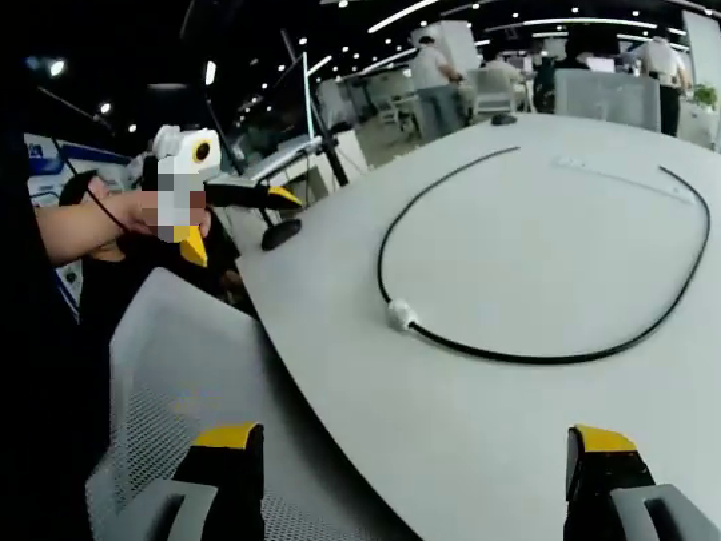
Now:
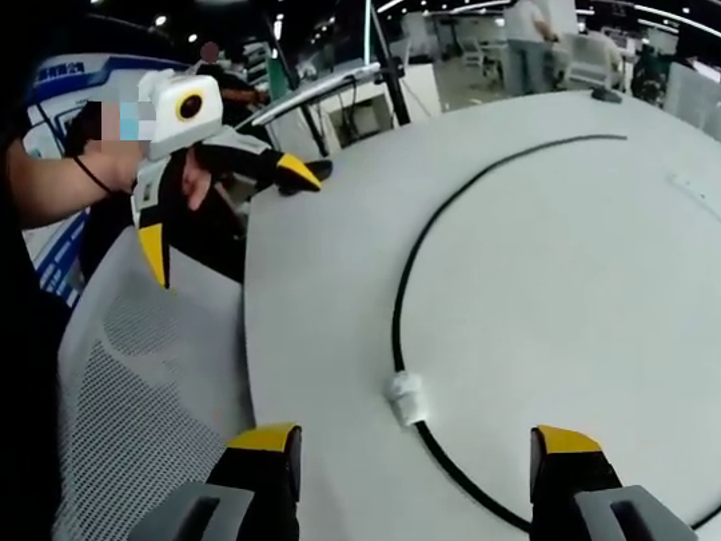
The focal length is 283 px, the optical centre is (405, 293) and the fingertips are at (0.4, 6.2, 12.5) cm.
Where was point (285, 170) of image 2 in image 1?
[275, 196]
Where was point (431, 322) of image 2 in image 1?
[401, 281]
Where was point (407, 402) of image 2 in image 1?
[400, 312]
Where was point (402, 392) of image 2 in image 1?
[396, 309]
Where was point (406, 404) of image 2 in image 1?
[400, 313]
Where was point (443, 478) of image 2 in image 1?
[442, 352]
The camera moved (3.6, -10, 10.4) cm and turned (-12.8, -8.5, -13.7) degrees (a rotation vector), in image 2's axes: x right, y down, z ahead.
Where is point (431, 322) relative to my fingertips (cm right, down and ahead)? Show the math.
Same point in image 1: (401, 281)
Lens distortion: small
Without the rotation = (401, 281) rotated by (12.8, 8.5, 13.7) degrees = (455, 221)
Disparity in y = 221 - 322 = -101 px
Pixels from centre = 221 - 293 = -72 px
Depth = (focal length * move down - pixels from centre * move ahead) / disparity = (283 * (-10) - (-72) * 10.4) / (-101) = (-2830 - (-748.8)) / (-101) = -2081.2 / (-101) = 20.6 cm
Right of the camera = (x - centre x) * depth / focal length = (431 - 405) * 20.6 / 283 = 1.9 cm
Down from the camera = (y - centre y) * depth / focal length = (322 - 293) * 20.6 / 283 = 2.1 cm
From the fingertips = (right, down, depth) - fingertips = (1.9, 2.1, 20.6) - (0.4, 6.2, 12.5) = (1.5, -4.1, 8.1) cm
If I closed now, would that point be between the fingertips? no
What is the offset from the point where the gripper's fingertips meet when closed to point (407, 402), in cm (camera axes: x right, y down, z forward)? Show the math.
Same point in image 1: (400, 312)
Lens distortion: small
Without the rotation = (400, 312) rotated by (12.8, 8.5, 13.7) degrees = (445, 252)
Disparity in y = 252 - 402 = -150 px
Pixels from centre = 252 - 293 = -41 px
Depth = (focal length * move down - pixels from centre * move ahead) / disparity = (283 * (-10) - (-41) * 10.4) / (-150) = (-2830 - (-426.4)) / (-150) = -2403.6 / (-150) = 16.0 cm
Right of the camera ~ 0.1 cm
Down from the camera ~ 6.5 cm
From the fingertips = (right, down, depth) - fingertips = (0.1, 6.5, 16.0) - (0.4, 6.2, 12.5) = (-0.3, 0.3, 3.5) cm
If I closed now, would that point be between the fingertips? no
